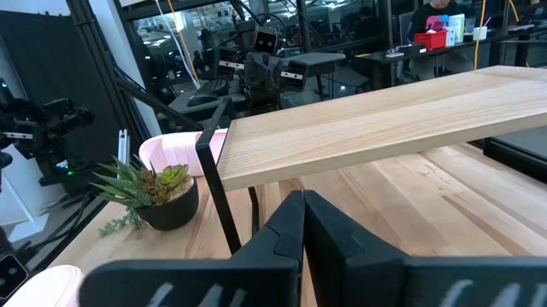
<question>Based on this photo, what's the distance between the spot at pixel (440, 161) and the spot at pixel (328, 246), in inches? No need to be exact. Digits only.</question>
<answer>18</answer>
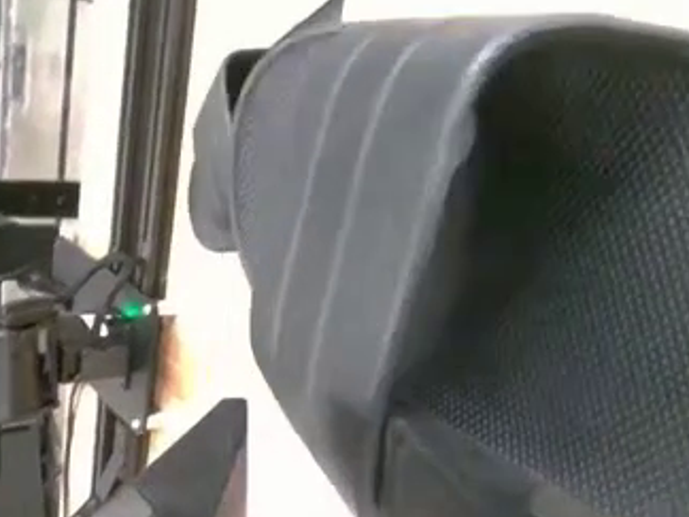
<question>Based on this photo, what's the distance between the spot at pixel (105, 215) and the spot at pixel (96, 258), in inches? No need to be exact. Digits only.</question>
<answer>2</answer>
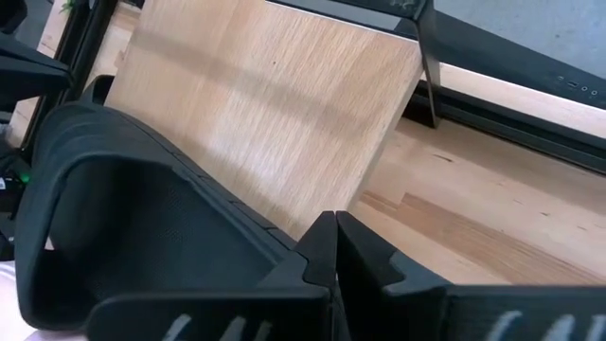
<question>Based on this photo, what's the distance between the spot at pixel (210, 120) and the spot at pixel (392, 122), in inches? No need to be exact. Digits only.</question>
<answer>4</answer>
